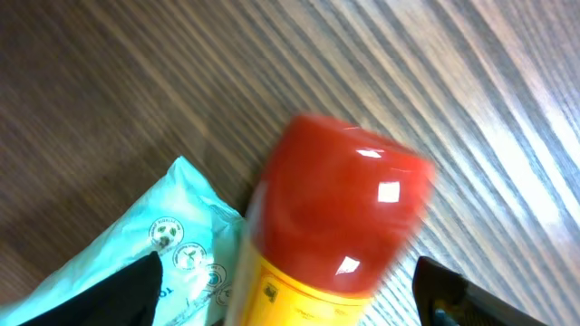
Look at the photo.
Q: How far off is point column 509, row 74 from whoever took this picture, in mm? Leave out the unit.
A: 148
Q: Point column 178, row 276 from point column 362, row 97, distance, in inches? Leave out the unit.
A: 4.8
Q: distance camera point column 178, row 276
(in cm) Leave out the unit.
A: 13.0
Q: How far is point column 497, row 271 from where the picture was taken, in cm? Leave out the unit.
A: 17.0
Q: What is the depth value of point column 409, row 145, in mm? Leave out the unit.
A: 154
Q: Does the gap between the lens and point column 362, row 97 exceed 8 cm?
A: Yes.
